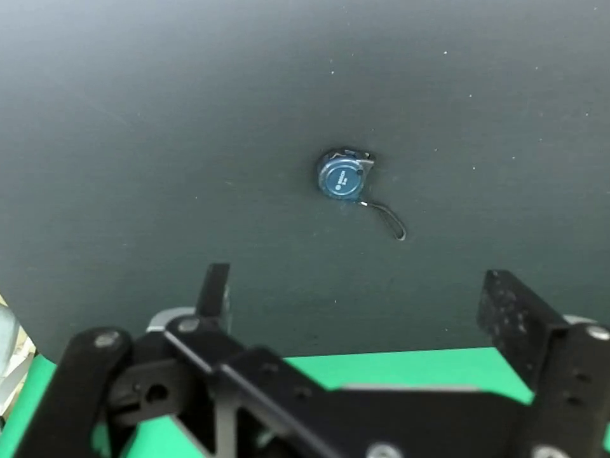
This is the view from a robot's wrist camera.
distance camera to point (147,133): 22.6 inches.
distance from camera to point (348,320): 30.3 inches.
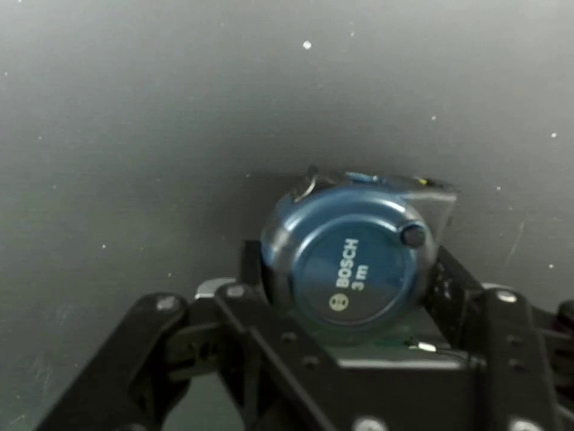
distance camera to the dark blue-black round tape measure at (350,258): 6.0 inches.
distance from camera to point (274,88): 6.3 inches.
